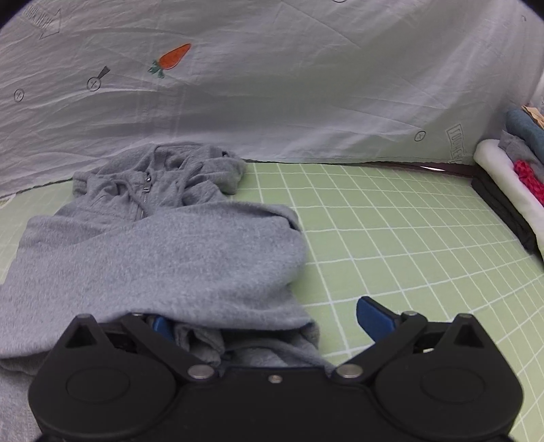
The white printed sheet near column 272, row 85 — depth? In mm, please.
about 344 millimeters
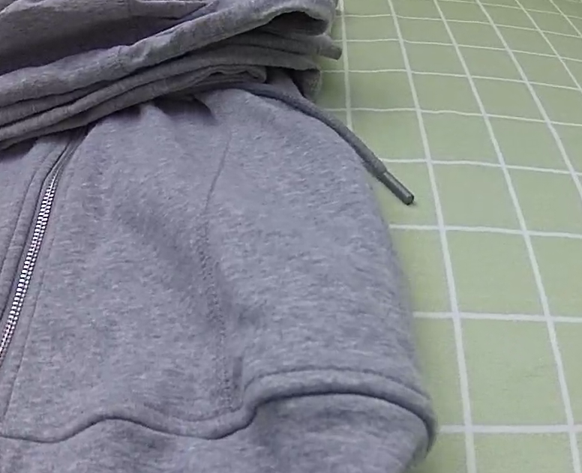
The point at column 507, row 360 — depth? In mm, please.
about 190 millimeters
